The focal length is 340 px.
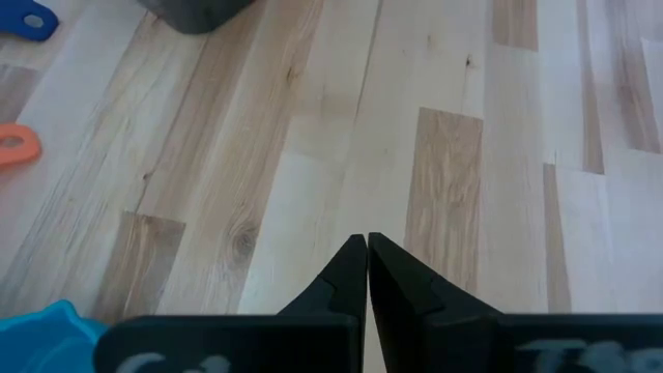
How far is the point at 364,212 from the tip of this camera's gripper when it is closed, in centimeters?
10.1

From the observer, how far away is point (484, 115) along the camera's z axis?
24.2 centimetres

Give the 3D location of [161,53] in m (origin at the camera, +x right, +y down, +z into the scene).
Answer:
(-0.127, -0.100, 0.244)

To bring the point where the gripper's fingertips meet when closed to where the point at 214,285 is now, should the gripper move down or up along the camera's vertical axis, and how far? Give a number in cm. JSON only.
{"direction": "down", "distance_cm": 3.5}

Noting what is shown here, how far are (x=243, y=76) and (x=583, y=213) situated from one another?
250 mm

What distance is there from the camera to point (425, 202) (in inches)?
8.47

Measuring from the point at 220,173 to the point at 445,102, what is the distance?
0.166 m

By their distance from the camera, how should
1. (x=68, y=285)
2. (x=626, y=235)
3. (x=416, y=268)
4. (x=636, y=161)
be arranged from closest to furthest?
1. (x=416, y=268)
2. (x=68, y=285)
3. (x=626, y=235)
4. (x=636, y=161)

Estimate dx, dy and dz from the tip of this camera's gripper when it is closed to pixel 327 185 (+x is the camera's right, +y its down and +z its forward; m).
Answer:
(-0.014, -0.022, 0.106)

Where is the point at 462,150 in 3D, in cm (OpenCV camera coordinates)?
(8.8, -2.7, 23.0)

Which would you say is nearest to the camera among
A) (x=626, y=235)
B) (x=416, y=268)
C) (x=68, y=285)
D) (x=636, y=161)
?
(x=416, y=268)

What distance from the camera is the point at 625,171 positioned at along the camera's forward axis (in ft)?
0.761

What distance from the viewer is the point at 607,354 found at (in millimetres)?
36

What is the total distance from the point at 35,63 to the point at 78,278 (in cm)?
16.1

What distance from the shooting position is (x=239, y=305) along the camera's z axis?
187mm

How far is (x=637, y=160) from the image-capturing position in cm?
23.6

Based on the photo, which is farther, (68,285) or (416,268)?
(68,285)

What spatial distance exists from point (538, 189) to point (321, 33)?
0.193m

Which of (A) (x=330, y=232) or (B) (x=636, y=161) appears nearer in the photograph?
(A) (x=330, y=232)

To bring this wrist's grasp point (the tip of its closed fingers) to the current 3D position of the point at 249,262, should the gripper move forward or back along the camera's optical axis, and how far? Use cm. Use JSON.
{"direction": "forward", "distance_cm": 8.6}

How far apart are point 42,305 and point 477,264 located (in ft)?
0.812

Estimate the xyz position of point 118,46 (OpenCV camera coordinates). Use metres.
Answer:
(-0.159, -0.106, 0.244)

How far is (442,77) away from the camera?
251mm

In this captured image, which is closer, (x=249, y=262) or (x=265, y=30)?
(x=249, y=262)

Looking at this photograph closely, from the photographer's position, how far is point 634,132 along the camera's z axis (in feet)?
0.800

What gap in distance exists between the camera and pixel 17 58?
0.770 ft

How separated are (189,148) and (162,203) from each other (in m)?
0.039
